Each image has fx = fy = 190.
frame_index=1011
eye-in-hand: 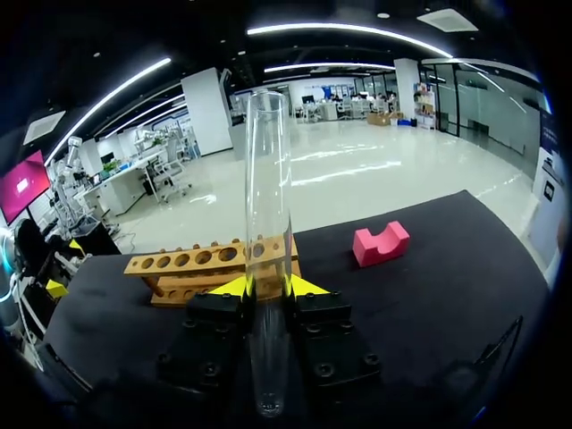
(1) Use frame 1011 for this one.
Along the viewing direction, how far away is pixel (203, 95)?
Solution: approximately 393.4 cm
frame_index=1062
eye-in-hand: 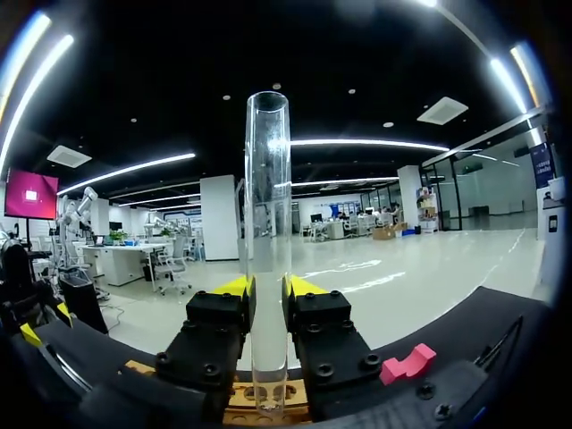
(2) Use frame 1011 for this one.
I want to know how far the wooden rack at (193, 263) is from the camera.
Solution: approximately 19.6 cm
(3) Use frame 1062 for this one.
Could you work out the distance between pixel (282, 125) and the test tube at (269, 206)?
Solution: approximately 4.3 cm
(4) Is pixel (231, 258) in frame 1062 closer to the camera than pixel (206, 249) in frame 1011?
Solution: nope
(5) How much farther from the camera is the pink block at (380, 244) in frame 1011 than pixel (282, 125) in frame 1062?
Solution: 15.0 cm
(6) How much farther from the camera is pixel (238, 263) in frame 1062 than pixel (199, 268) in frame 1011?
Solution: 429.0 cm
